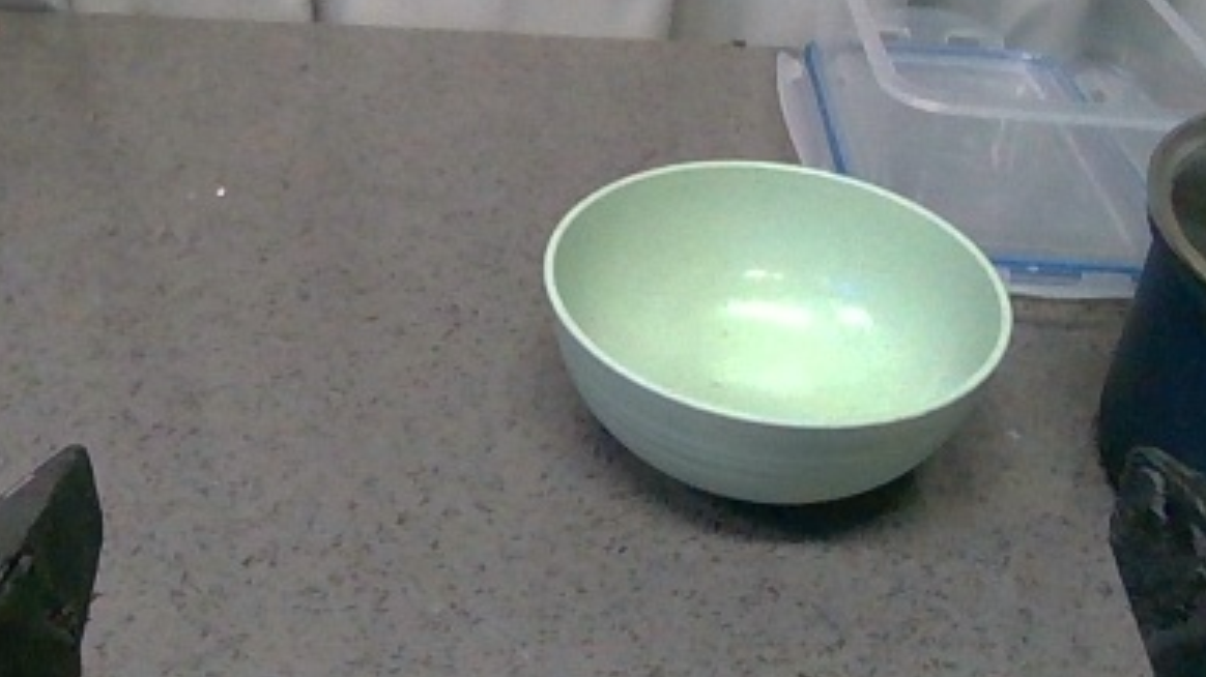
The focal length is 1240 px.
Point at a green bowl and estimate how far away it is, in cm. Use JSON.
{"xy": [784, 333], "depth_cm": 42.2}
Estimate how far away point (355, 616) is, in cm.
33.3
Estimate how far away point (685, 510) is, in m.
0.367
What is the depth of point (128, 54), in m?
0.667
